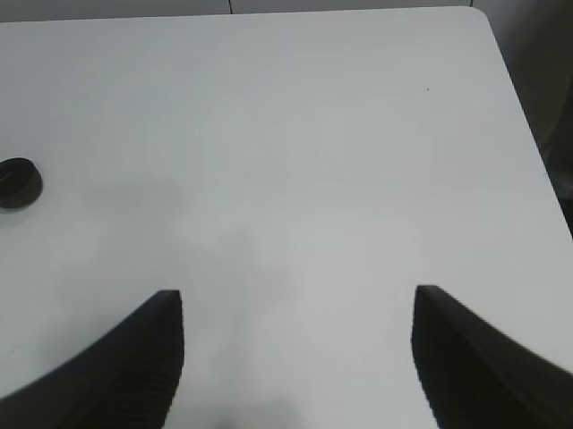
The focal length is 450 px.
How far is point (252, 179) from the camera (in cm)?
46.5
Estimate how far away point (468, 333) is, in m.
0.090
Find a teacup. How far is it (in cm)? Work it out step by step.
Pixel: (18, 183)
Edge pixels: (21, 158), (21, 208)
Apparent size = 208 − 158 = 50 px
True size ≈ 5.0 cm
Depth = focal length × true size ÷ apparent size = 450 × 5.0 ÷ 50 = 45.0 cm
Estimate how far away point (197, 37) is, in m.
0.599
